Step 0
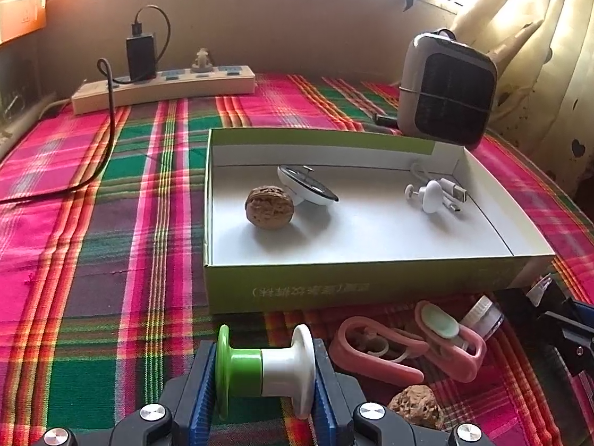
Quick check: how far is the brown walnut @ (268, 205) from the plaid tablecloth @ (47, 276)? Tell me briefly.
Just about 0.15 m.
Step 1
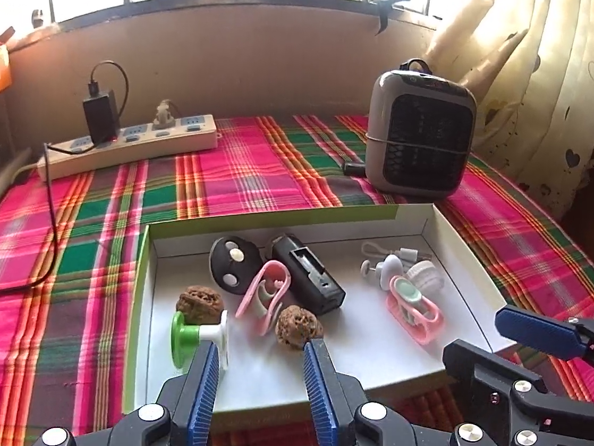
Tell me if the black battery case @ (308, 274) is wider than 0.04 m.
nope
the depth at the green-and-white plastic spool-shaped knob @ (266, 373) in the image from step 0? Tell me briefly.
Depth: 0.10 m.
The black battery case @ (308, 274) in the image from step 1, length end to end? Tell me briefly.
Approximately 0.07 m.
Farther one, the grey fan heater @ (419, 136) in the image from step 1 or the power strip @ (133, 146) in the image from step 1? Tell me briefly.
The more distant is the power strip.
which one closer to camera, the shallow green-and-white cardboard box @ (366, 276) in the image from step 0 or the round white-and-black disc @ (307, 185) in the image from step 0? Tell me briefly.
the shallow green-and-white cardboard box
